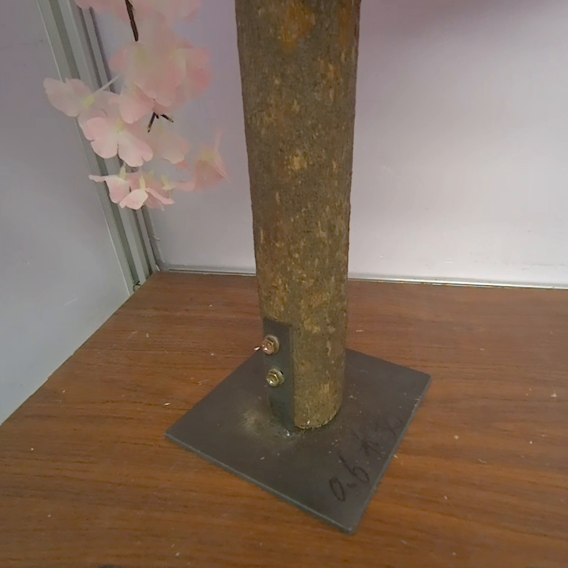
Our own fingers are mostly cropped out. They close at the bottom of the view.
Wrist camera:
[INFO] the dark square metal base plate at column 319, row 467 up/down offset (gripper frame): 3.2 in down
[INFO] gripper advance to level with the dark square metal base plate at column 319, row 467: 4.6 in
